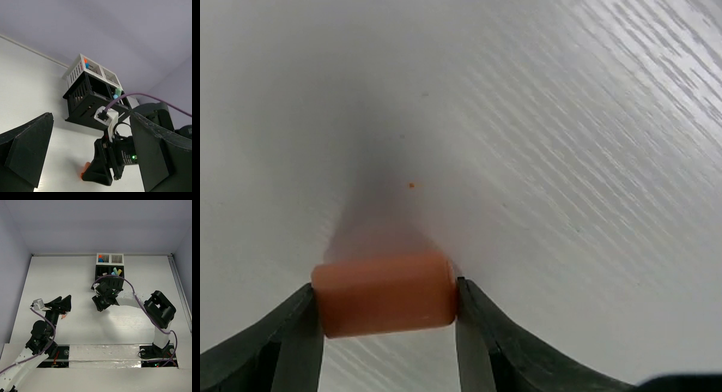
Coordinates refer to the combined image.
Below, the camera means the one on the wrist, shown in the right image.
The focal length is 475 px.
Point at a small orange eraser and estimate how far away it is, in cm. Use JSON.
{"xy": [383, 291], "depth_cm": 13.9}
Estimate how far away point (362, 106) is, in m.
0.140
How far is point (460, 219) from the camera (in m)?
0.149
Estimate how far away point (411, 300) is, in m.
0.140
